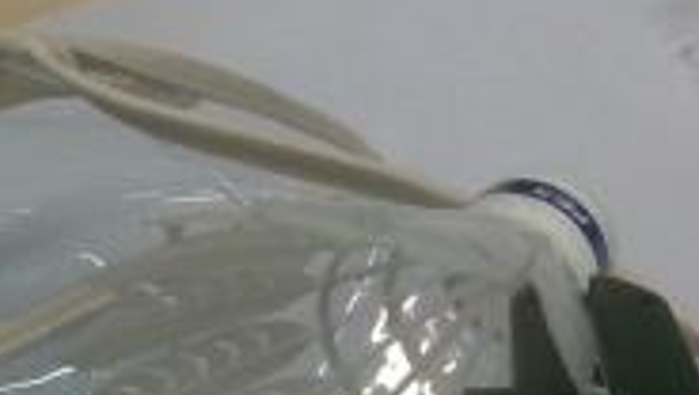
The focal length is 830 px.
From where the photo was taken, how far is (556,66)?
423mm

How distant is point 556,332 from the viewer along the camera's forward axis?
0.101m

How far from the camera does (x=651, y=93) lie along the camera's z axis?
419 millimetres

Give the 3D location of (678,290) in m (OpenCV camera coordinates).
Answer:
(0.155, 0.043, 0.370)

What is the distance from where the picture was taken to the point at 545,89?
416mm

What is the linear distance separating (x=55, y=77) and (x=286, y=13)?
0.239 m

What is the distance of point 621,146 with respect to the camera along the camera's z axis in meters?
0.404

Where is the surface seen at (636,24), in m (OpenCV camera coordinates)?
(0.155, -0.094, 0.439)

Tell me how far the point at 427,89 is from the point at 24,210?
0.605ft

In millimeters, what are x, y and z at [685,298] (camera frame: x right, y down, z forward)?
(159, 47, 368)

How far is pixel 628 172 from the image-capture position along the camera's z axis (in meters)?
0.397

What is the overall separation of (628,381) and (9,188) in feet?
1.085

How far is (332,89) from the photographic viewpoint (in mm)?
409

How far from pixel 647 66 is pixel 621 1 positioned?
0.042 m

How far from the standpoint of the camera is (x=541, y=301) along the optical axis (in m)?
0.116

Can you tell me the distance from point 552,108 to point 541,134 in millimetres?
18

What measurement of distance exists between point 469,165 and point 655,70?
12.1cm

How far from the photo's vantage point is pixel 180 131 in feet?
0.616
